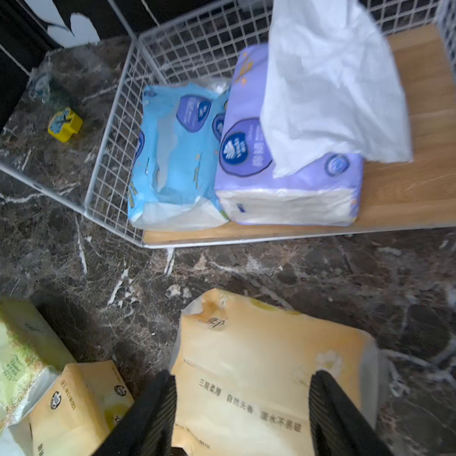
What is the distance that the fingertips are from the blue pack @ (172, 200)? 14.3 centimeters
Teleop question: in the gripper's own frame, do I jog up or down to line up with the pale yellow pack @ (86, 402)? Down
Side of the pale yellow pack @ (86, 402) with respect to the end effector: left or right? Left
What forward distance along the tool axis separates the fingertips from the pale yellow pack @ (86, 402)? 5.3 centimeters
